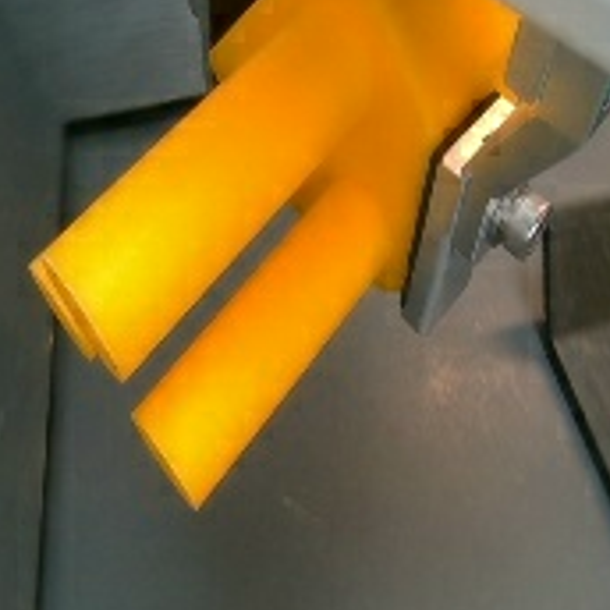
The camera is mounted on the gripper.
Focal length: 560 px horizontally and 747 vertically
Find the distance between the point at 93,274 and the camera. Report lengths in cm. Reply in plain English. It's roughly 8.5 centimetres from the lens.
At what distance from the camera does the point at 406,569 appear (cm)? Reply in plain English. The camera is 19.6 centimetres from the point at 406,569.
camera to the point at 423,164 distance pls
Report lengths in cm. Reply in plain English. Depth: 11.3 centimetres.
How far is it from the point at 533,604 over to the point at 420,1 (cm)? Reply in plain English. My estimate is 15.8 centimetres.
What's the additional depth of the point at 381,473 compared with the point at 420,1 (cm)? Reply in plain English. The point at 381,473 sits 10.7 centimetres further back.
